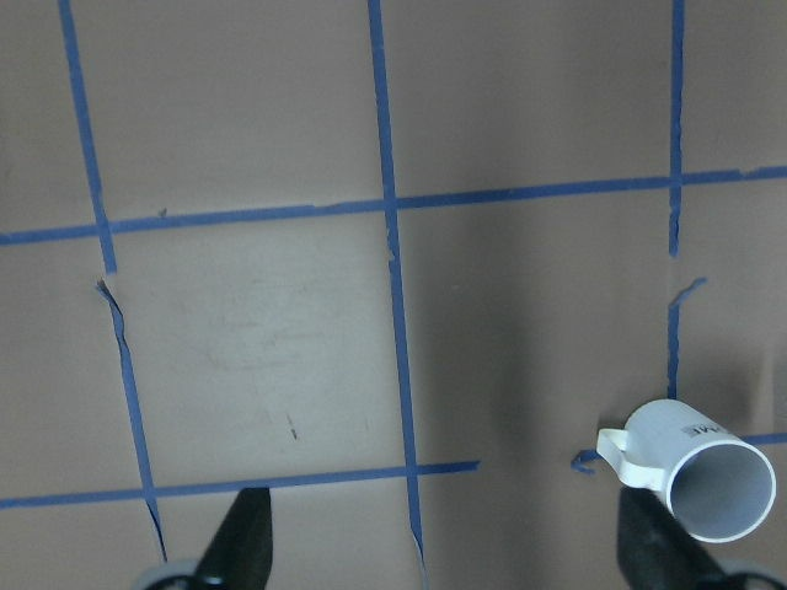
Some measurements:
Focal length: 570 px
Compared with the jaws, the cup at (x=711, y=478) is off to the right.
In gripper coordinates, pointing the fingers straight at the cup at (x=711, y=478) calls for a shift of 25.0 cm right and 13.1 cm down.
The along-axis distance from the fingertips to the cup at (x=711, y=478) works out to 30.7 cm.
